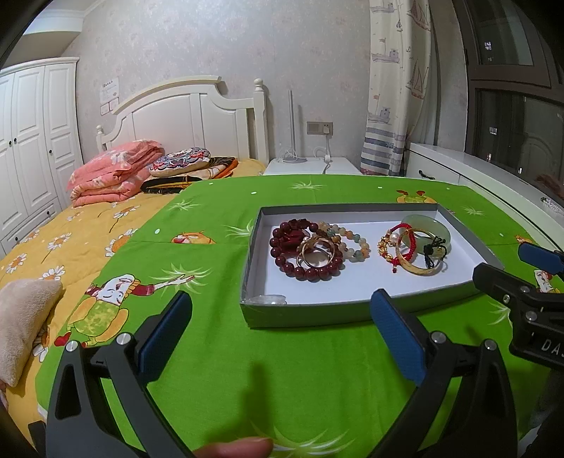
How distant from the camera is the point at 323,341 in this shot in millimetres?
154

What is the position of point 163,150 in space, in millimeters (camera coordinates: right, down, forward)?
(-870, -604, 1360)

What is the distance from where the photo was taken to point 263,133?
1296mm

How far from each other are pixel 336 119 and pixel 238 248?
130.1cm

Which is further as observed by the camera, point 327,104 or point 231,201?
point 327,104

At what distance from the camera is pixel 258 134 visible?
1.303m

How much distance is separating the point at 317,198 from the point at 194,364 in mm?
333

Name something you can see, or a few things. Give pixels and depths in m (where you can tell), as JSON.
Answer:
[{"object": "beige cushion", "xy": [21, 328]}, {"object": "yellow quilt", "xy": [71, 240]}, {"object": "shallow grey tray", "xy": [317, 315], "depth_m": 0.155}, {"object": "green cartoon cloth", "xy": [282, 370], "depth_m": 0.135}, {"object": "pale bead bracelet", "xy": [356, 243]}, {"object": "dark red bead bracelet", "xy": [303, 271]}]

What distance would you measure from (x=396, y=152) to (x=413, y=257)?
32.49 inches

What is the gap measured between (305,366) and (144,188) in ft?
4.124

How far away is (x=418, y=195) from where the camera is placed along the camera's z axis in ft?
1.300

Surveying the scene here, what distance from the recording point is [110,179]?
952 mm

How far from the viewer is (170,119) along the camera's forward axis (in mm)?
1253

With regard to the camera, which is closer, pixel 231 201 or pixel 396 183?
pixel 231 201

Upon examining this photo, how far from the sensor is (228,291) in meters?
0.206

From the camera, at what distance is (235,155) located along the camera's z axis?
138.4cm

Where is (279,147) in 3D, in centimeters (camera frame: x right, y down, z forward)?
(-1.4, -56.4, 137.2)

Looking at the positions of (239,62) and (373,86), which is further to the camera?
(239,62)
